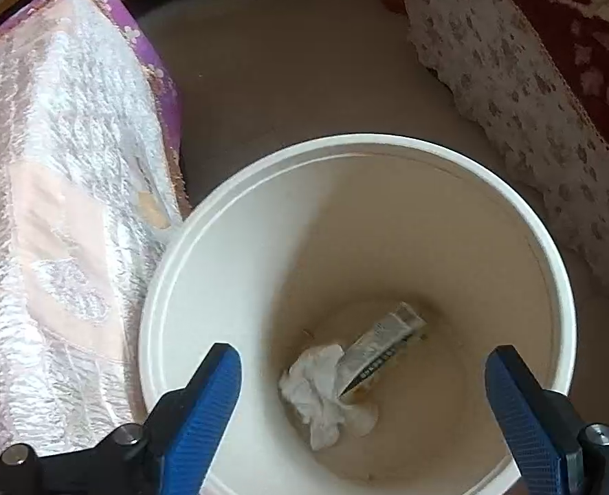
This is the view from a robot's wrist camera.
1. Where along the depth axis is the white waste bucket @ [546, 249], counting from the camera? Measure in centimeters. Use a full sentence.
The distance between the lens and the white waste bucket @ [546, 249] is 21.5cm.
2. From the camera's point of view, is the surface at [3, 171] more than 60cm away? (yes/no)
no
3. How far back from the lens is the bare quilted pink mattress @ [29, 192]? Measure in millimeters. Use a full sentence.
From where the picture was taken, the bare quilted pink mattress @ [29, 192] is about 245mm away.
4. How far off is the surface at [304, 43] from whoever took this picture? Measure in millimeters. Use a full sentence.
Looking through the camera, the surface at [304, 43] is about 989mm away.
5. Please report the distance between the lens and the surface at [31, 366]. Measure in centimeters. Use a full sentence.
From the viewpoint of this photo, the surface at [31, 366] is 17.9cm away.
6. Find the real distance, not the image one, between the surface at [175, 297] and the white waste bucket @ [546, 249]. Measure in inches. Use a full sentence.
The surface at [175, 297] and the white waste bucket @ [546, 249] are 9.4in apart.
